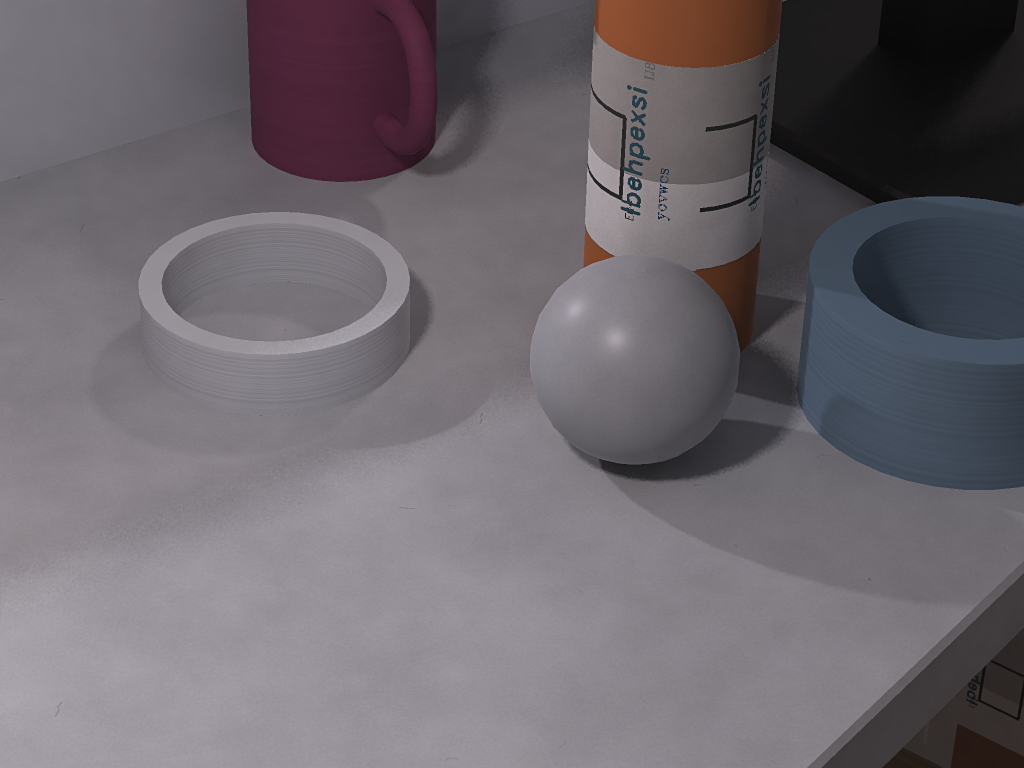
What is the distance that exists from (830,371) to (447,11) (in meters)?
0.307

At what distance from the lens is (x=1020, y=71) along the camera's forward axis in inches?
41.11

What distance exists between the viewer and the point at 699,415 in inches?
31.43

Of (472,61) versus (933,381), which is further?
(472,61)

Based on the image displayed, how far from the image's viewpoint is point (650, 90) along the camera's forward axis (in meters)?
0.817

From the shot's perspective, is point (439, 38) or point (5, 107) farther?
point (439, 38)

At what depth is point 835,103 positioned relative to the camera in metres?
1.017

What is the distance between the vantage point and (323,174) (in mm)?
976

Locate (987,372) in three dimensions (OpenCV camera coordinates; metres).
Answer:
(0.147, -0.004, 0.797)

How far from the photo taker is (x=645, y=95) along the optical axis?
81.9cm

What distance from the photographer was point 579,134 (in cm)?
101.2

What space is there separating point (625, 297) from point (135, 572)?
0.171 m

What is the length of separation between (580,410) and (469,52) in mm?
311

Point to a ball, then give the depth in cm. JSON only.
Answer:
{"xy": [635, 359], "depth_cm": 78.6}

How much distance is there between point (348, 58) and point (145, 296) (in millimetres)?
140

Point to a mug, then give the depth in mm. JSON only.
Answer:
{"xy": [342, 85], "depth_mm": 954}

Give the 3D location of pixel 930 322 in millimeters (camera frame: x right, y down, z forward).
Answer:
(145, -21, 893)

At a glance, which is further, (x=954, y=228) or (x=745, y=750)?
(x=954, y=228)

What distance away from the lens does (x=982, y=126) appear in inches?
39.54
